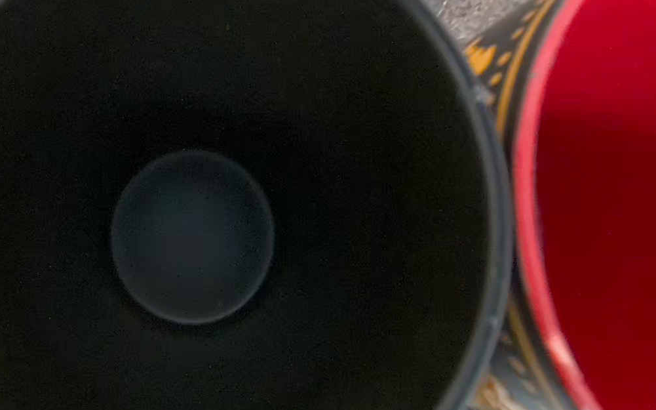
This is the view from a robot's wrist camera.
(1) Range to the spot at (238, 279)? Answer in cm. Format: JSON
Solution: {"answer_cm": 15.0}
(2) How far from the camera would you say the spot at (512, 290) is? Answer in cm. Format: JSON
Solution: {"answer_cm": 7.8}
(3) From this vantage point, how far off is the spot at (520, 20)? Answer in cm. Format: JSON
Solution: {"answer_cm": 9.3}
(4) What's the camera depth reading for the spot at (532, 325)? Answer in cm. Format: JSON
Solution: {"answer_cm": 7.7}
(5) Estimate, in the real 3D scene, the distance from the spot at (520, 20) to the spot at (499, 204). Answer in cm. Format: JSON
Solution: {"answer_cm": 3.8}
